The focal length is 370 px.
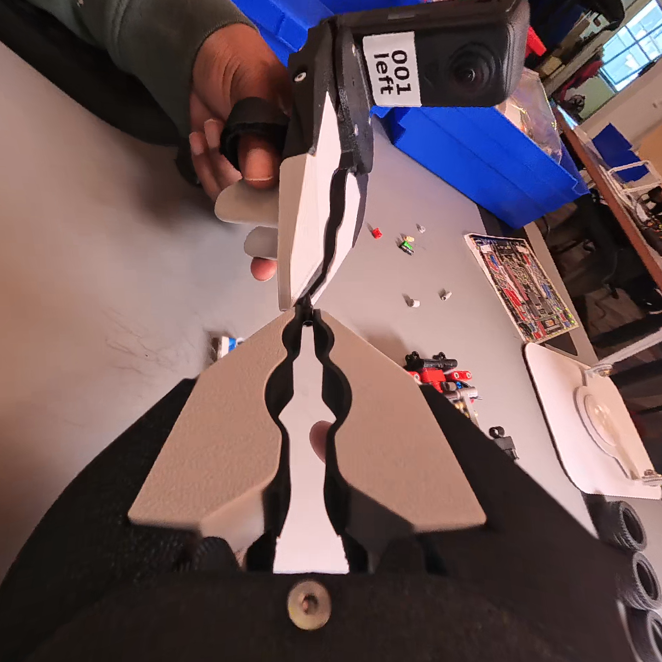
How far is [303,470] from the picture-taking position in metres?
0.210

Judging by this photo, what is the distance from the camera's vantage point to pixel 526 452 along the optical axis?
35.1 centimetres

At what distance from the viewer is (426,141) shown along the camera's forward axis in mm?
489

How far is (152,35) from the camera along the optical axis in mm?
221

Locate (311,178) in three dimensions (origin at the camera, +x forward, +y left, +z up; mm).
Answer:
(158, 9, 63)

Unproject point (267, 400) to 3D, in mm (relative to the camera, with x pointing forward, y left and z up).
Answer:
(89, 16, -17)

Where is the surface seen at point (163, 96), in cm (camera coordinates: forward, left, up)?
(24.0, 11.0, 15.1)

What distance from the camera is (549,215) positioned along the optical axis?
3572 mm

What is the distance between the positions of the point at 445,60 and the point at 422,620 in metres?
0.237

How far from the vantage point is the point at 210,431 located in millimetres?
78

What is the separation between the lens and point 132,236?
0.216 metres

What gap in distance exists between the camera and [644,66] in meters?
4.691

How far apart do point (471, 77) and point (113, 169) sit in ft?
0.699

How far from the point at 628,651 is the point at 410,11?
25.6cm

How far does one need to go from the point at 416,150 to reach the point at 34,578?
54.8 centimetres

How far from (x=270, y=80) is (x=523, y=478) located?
21.4 cm

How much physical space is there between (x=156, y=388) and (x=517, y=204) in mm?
576

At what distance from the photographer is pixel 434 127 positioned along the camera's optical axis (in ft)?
1.548
